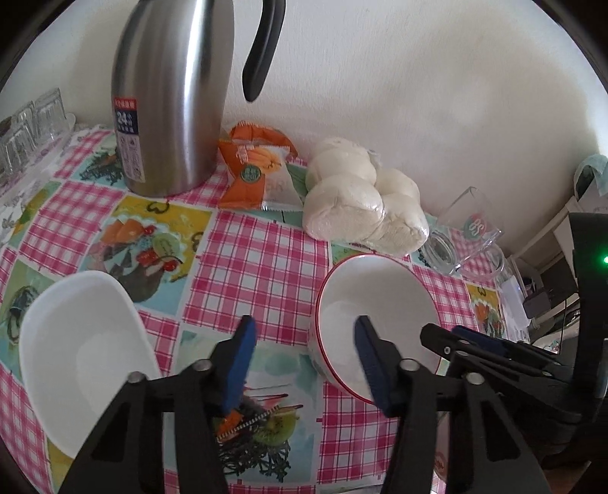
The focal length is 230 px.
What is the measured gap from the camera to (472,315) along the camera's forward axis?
0.28 meters

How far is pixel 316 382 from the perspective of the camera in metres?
0.18

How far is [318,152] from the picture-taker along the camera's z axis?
0.26m

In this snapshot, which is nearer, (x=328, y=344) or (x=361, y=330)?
(x=361, y=330)

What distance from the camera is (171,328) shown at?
0.16 m

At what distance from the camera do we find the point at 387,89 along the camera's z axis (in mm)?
255

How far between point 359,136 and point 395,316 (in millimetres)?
283

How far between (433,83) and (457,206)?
0.19 metres

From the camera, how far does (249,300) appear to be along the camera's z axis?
19.6 centimetres

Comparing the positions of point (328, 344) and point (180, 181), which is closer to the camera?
point (328, 344)

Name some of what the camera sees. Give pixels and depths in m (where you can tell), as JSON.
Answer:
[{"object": "plain white bowl", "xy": [84, 350]}, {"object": "steel thermos jug", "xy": [171, 95], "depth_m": 0.138}, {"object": "orange snack packet", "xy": [255, 167], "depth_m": 0.222}]

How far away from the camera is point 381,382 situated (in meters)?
0.07

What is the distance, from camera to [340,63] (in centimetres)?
23.2

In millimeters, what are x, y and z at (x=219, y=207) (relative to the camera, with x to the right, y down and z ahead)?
(-90, -58, 237)

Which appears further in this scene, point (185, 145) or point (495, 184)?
point (495, 184)

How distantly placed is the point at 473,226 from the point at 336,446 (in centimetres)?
29.0

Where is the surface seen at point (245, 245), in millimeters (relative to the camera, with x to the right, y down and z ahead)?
(-56, -15, 222)

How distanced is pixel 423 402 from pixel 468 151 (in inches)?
17.27
